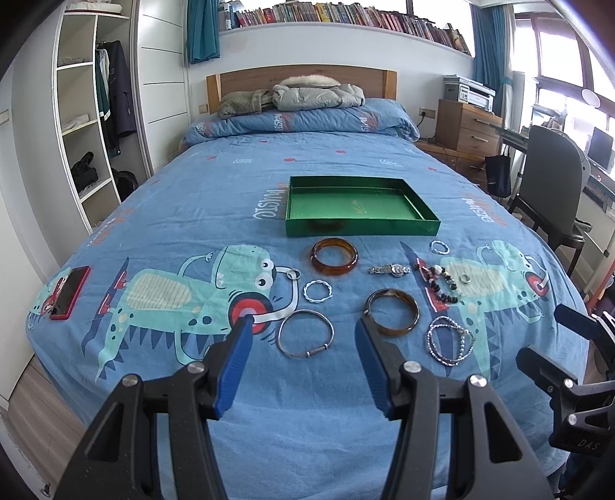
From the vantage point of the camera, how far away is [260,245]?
412 millimetres

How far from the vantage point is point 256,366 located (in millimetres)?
253

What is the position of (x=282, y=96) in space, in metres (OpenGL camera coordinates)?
(-0.134, 1.011, -1.212)

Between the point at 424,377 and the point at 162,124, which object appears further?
the point at 162,124

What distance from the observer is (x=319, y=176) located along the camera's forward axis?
1.865 ft

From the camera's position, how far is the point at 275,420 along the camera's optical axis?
0.204m

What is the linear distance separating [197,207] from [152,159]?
1191mm

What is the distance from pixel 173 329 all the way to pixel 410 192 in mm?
569

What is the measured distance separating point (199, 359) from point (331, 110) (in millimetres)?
1515

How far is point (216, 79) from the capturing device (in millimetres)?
1437

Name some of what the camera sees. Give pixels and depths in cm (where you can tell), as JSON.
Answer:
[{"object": "red phone", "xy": [69, 293]}, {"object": "bed", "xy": [192, 208], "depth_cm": 53.8}, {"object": "green tray", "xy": [361, 227], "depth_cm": 41.1}, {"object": "thin silver bangle", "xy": [305, 339]}, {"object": "open wardrobe shelves", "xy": [88, 127]}]

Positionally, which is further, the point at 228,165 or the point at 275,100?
the point at 275,100

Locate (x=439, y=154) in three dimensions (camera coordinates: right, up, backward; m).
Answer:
(1.064, 0.824, -1.498)

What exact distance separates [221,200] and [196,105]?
1793 mm

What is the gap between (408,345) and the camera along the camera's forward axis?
0.856 ft

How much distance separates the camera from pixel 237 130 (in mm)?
1307

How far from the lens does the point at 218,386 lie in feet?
0.224
